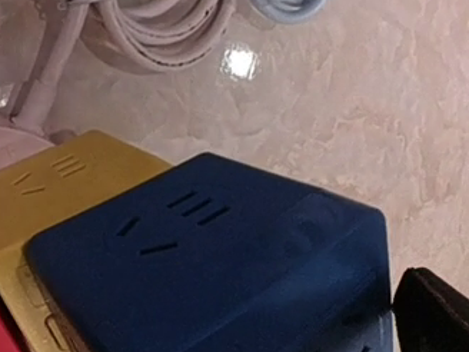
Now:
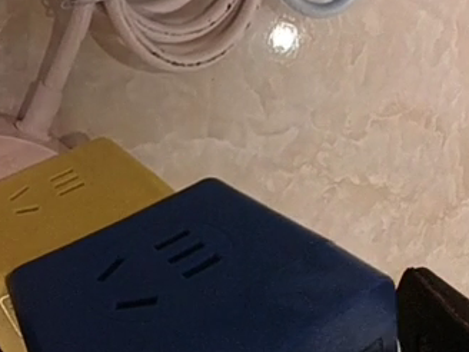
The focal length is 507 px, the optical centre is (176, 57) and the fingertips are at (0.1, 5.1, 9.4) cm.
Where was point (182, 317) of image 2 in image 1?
[205, 257]
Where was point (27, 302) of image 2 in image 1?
[52, 262]
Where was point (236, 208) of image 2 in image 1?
[236, 171]
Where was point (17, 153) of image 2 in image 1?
[17, 144]
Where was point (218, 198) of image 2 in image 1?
[217, 165]
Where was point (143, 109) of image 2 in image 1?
[127, 109]
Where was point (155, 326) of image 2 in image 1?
[181, 266]
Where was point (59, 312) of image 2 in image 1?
[86, 266]
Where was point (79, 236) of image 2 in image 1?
[92, 205]
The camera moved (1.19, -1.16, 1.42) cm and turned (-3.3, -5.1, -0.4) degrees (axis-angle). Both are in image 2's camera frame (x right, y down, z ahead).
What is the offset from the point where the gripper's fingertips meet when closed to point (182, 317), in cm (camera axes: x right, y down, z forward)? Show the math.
In image 1: (205, 257)
Lens distortion: too large to triangulate
Estimated depth ≈ 7.7 cm
Right of the camera ≈ 0.1 cm
Down from the camera ≈ 4.3 cm
Offset = (right, down, depth) - fingertips = (0.1, 4.3, 7.7) - (0.1, 5.1, 9.4) = (0.0, -0.8, -1.7) cm
Between the fingers? maybe
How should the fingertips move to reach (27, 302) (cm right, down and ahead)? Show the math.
In image 1: (52, 262)
Lens distortion: too large to triangulate
Estimated depth ≈ 9.0 cm
Right of the camera ≈ -3.0 cm
Down from the camera ≈ 4.9 cm
Offset = (right, down, depth) - fingertips = (-3.0, 4.9, 9.0) - (0.1, 5.1, 9.4) = (-3.1, -0.2, -0.4) cm
Between the fingers? maybe
